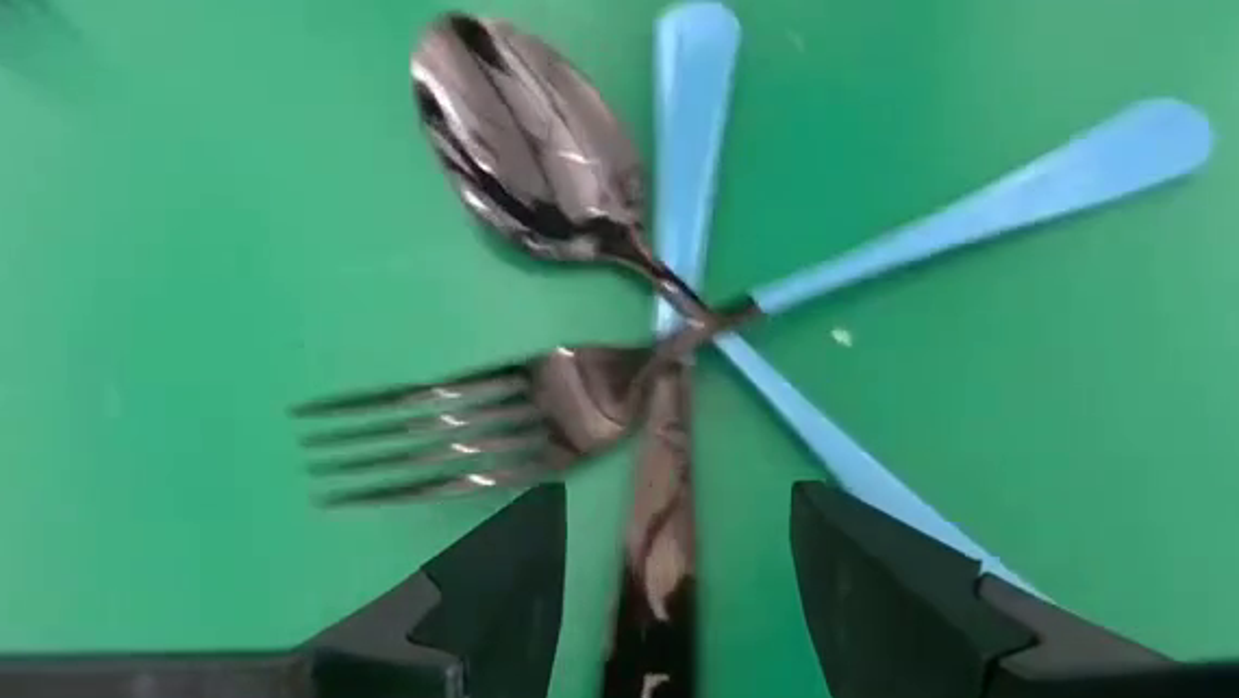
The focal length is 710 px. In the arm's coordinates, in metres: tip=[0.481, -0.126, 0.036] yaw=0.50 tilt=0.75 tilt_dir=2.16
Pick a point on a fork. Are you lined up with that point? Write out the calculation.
Fork: at (494, 427)
Going straight down, the gripper lands at: (689, 557)
Error right in the image: about -0.041 m
Error up in the image: about 0.028 m
Image right, in the arm's axes = (cos(yaw), sin(yaw)) = (cos(0.50), sin(0.50)) = (0.878, 0.479)
Image up, in the arm's axes = (-sin(yaw), cos(yaw)) = (-0.479, 0.878)
Move = error right * image right + error up * image up = -0.041 * (0.878, 0.479) + 0.028 * (-0.479, 0.878) = (-0.049, 0.005) m
Goal = tip + move = (0.481, -0.126) + (-0.049, 0.005) = (0.432, -0.121) m
Distance to move = sqrt((-0.049)^2 + 0.005^2) = 0.049 m
Lined up (within 0.02 m)? 0.049 >= 0.02, so no
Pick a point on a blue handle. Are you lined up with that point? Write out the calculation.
Blue handle: at (1146, 148)
Going straight down, the gripper lands at: (689, 557)
Error right in the image: about 0.106 m
Error up in the image: about 0.087 m
Image right, in the arm's axes = (cos(yaw), sin(yaw)) = (cos(0.50), sin(0.50)) = (0.878, 0.479)
Image up, in the arm's axes = (-sin(yaw), cos(yaw)) = (-0.479, 0.878)
Move = error right * image right + error up * image up = 0.106 * (0.878, 0.479) + 0.087 * (-0.479, 0.878) = (0.051, 0.127) m
Goal = tip + move = (0.481, -0.126) + (0.051, 0.127) = (0.532, 0.001) m
Distance to move = sqrt(0.051^2 + 0.127^2) = 0.137 m
Lined up (within 0.02 m)? 0.137 >= 0.02, so no
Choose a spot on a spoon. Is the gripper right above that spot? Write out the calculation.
Spoon: at (527, 133)
Going straight down, the gripper lands at: (689, 557)
Error right in the image: about -0.033 m
Error up in the image: about 0.093 m
Image right, in the arm's axes = (cos(yaw), sin(yaw)) = (cos(0.50), sin(0.50)) = (0.878, 0.479)
Image up, in the arm's axes = (-sin(yaw), cos(yaw)) = (-0.479, 0.878)
Move = error right * image right + error up * image up = -0.033 * (0.878, 0.479) + 0.093 * (-0.479, 0.878) = (-0.074, 0.066) m
Goal = tip + move = (0.481, -0.126) + (-0.074, 0.066) = (0.407, -0.060) m
Distance to move = sqrt((-0.074)^2 + 0.066^2) = 0.099 m
Lined up (within 0.02 m)? 0.099 >= 0.02, so no
